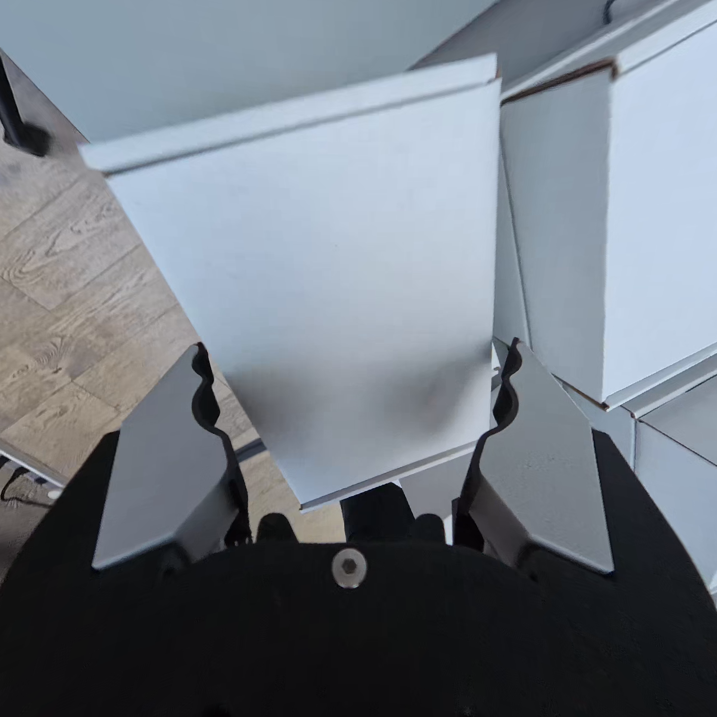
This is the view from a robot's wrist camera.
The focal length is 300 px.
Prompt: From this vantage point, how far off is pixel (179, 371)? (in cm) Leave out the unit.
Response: 10.4

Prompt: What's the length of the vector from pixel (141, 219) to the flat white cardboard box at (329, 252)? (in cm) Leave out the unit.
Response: 5.2

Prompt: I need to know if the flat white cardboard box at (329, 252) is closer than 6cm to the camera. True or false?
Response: False

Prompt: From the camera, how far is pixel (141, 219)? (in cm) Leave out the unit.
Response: 8.2

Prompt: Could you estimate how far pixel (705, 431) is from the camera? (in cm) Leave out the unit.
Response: 15.7

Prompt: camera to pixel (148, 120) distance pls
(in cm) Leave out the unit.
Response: 11.9

